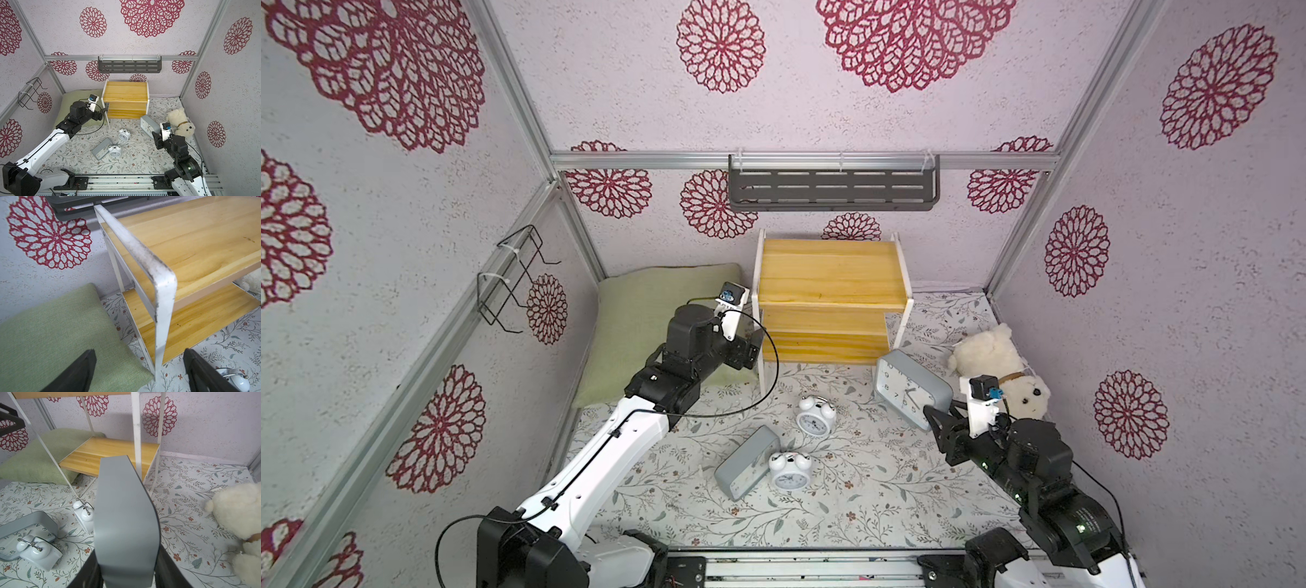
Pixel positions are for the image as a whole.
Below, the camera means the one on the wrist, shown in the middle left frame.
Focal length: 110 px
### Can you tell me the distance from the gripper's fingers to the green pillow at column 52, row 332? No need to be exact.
roughly 29 centimetres

